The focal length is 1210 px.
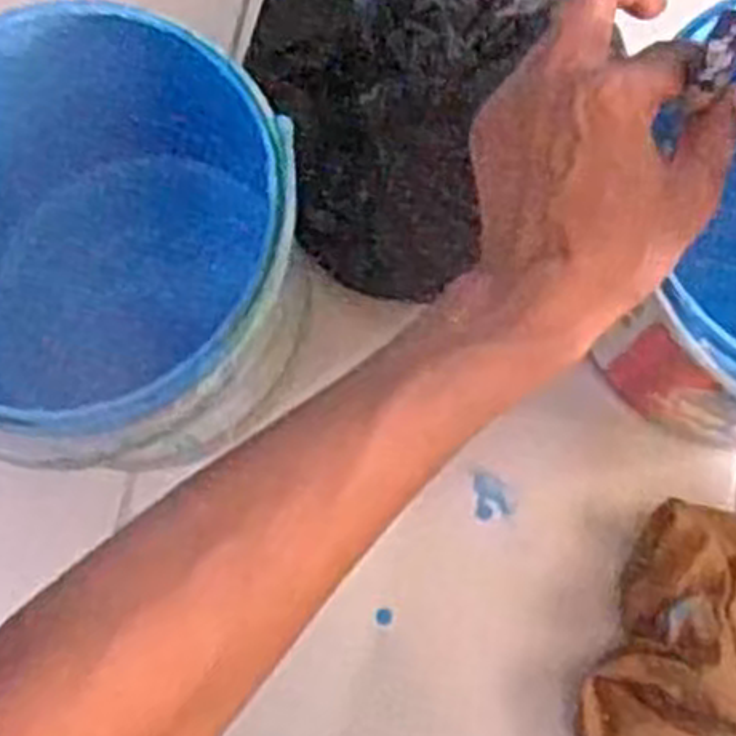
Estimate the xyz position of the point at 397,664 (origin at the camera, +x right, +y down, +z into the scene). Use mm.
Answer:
(15, 144, 619)

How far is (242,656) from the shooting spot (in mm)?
363

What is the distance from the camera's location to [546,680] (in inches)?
24.35

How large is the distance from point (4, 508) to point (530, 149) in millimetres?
356

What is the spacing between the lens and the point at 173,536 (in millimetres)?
362

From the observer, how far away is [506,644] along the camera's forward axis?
2.037ft

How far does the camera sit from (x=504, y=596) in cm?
62.4

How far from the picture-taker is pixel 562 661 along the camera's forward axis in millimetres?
620

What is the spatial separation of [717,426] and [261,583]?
0.944ft

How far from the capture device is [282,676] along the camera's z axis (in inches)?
24.41

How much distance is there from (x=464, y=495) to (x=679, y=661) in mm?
129

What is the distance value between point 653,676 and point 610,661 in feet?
0.078

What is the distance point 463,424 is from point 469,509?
0.235 m

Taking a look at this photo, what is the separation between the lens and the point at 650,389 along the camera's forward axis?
23.46 inches

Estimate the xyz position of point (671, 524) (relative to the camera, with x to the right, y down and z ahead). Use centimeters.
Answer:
(14.6, 7.3, 59.3)

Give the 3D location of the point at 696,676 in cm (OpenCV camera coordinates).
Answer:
(14.9, 13.7, 56.7)

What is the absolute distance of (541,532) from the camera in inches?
24.71
